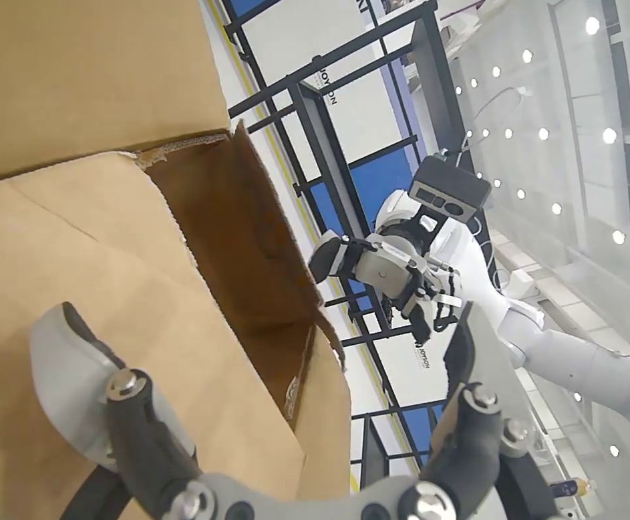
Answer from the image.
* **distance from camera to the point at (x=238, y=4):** 9 feet
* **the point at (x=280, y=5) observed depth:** 9 feet
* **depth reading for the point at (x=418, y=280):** 1 foot
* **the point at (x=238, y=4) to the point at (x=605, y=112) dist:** 14 feet
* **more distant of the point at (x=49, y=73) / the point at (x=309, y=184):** the point at (x=309, y=184)
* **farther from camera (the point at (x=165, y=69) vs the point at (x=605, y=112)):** the point at (x=605, y=112)
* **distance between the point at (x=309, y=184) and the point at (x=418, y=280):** 9 feet
